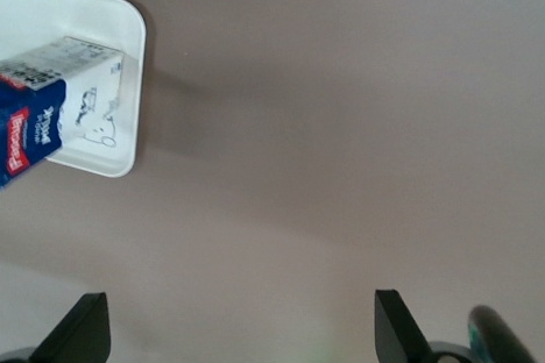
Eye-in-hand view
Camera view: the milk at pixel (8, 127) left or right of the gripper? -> Left.
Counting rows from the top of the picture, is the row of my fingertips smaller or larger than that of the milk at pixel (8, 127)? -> Larger.
